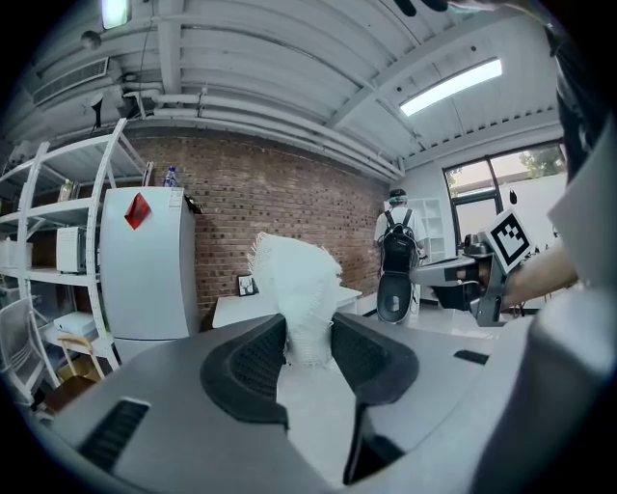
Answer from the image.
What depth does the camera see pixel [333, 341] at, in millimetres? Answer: It's about 97 mm away.
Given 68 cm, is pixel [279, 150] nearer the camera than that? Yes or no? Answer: no
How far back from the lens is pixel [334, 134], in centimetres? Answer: Its depth is about 149.2 cm.
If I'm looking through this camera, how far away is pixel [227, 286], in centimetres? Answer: Close to 124.5 cm.
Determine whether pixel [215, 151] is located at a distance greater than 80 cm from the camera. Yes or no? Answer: yes
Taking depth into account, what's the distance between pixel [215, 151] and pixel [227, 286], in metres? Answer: Close to 1.377 m.
